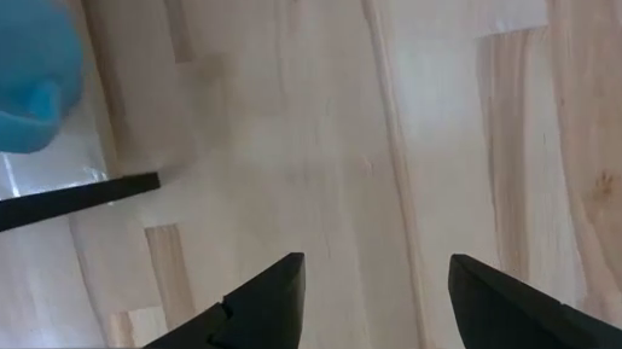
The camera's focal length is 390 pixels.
* **hand lateral shift for the light blue cup seen at x=16, y=40:** Left by 5 inches
* **remaining end effector advance to the light blue cup seen at x=16, y=40:** 3 inches
